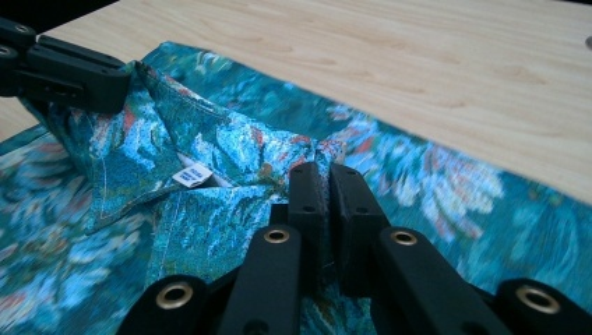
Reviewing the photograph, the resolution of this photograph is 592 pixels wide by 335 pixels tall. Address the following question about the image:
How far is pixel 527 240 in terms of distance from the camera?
0.501 ft

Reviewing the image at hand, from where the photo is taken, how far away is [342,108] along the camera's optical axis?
0.719 feet

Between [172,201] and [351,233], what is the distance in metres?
0.075

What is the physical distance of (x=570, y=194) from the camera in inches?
7.09

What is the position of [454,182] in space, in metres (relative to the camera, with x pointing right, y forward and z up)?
(0.093, 0.177, -0.009)

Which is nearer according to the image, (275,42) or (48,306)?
(48,306)

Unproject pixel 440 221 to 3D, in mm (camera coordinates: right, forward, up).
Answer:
(80, 166, -30)

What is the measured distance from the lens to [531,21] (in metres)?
0.316

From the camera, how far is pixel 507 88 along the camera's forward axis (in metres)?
0.247

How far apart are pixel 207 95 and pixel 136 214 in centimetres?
11.4

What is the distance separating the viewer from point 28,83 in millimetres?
125

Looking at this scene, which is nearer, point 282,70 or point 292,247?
point 292,247

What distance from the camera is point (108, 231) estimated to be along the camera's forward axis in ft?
0.578

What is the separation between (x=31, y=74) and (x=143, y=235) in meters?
0.094

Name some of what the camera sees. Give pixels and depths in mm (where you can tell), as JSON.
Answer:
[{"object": "shirt", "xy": [328, 150]}, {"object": "label", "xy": [191, 175], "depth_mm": 136}]

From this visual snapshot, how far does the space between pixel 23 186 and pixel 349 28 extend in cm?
32.0

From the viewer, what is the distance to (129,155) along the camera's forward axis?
15.7 cm

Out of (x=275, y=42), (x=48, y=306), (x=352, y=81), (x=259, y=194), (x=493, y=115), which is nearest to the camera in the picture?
(x=259, y=194)
